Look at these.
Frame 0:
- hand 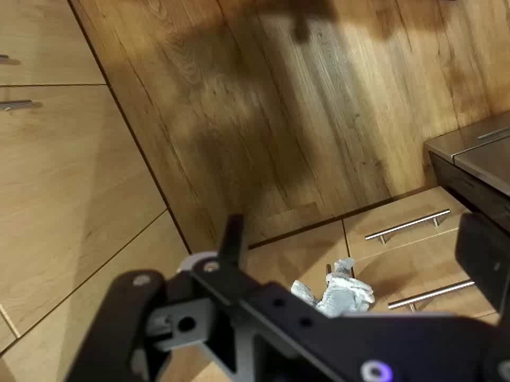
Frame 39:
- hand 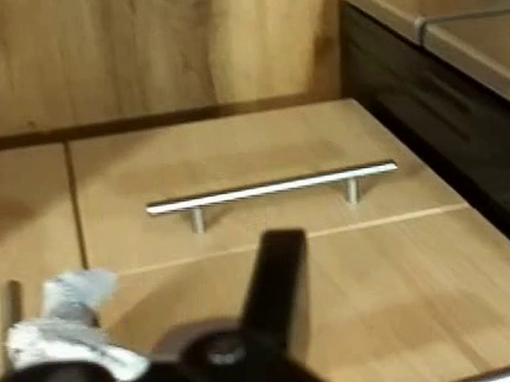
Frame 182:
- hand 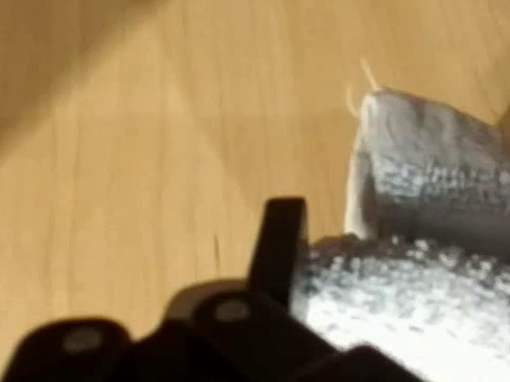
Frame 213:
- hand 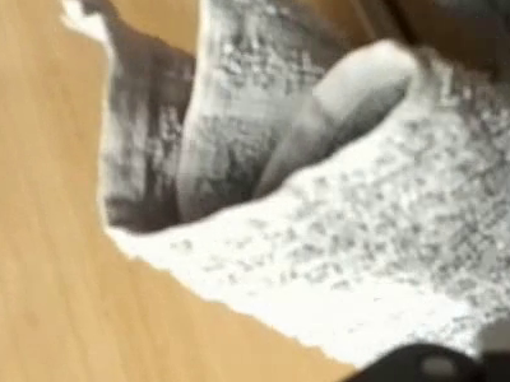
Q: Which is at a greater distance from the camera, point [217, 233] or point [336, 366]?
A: point [336, 366]
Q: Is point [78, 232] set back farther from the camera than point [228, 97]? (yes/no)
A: yes
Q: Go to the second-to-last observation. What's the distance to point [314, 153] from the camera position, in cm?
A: 24.8 cm
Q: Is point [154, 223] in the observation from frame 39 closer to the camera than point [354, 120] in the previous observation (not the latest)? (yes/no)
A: no
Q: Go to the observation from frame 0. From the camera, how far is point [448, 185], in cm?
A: 102.6 cm
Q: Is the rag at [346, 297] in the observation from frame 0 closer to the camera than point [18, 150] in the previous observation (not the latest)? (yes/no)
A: no
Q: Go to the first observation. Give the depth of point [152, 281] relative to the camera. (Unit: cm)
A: 10.9 cm
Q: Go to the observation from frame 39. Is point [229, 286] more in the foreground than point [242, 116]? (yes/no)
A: yes
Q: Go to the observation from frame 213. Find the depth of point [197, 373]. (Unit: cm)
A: 23.2 cm
